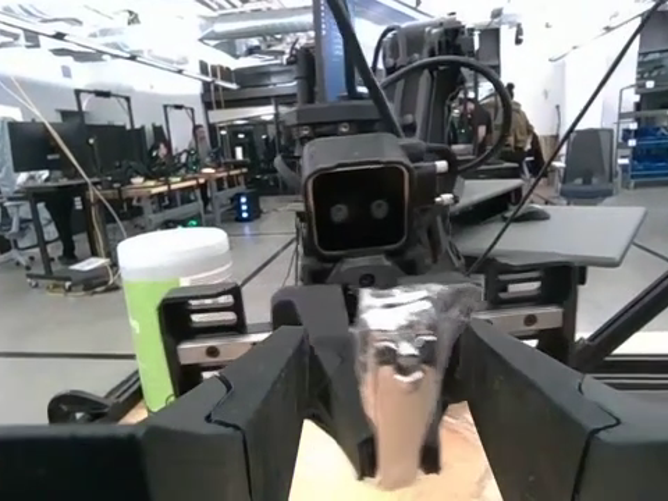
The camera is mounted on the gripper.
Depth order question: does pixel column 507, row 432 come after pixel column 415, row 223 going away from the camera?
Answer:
no
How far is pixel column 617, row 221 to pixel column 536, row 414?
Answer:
1131 mm
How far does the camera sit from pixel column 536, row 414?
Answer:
71 mm
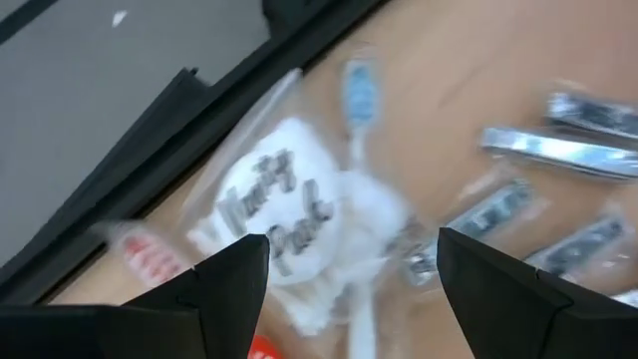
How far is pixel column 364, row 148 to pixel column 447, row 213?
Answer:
51 mm
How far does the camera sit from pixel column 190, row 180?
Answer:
154 mm
